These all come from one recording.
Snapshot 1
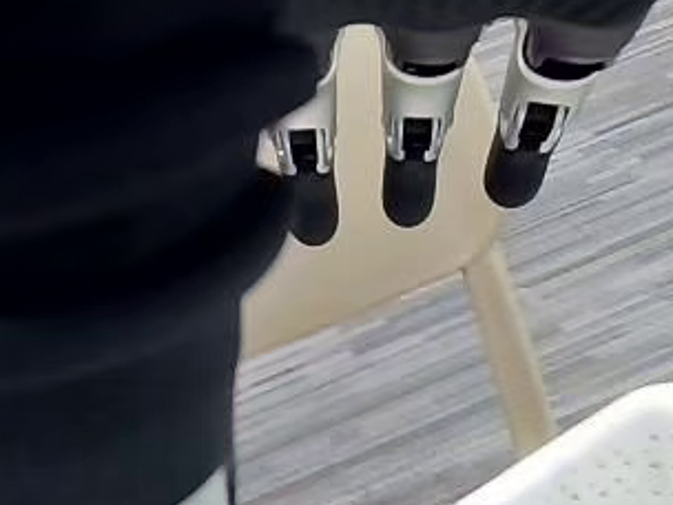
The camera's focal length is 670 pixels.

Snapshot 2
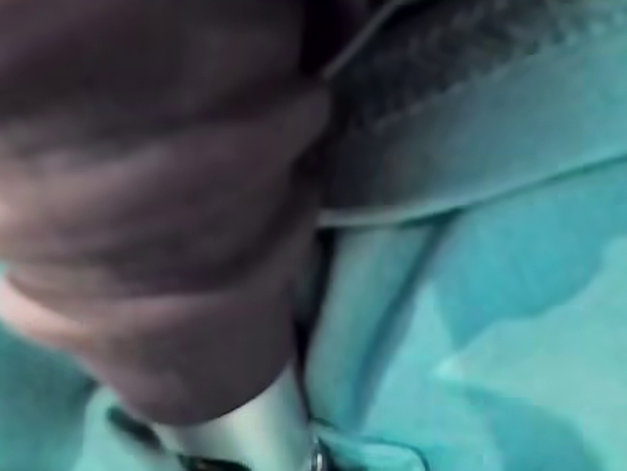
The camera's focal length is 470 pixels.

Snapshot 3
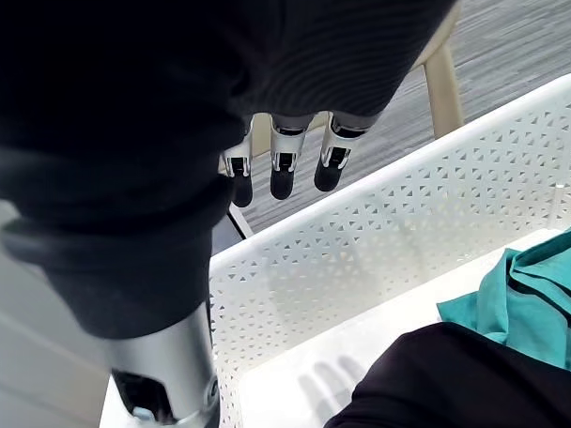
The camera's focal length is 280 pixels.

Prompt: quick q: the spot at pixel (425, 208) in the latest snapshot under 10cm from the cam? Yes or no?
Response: no

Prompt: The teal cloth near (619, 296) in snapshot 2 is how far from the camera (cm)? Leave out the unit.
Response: 7.0

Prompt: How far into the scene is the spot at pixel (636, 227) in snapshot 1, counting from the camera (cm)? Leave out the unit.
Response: 140.2

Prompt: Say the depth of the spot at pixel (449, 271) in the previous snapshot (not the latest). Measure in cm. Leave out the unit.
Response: 7.2

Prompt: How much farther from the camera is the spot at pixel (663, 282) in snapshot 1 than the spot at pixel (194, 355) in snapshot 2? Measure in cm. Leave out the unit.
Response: 114.7

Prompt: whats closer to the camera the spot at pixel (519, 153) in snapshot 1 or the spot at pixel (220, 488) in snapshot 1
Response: spot at pixel (220, 488) in snapshot 1

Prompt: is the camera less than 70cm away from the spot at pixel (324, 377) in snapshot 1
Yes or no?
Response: no

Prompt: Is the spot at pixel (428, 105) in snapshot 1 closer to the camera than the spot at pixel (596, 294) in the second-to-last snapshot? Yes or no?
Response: no

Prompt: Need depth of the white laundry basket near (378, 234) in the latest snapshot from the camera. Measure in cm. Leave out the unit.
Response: 23.0

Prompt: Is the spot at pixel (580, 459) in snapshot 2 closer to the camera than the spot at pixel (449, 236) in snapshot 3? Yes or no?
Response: yes

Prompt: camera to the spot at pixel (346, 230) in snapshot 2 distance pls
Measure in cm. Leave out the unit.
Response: 7.4

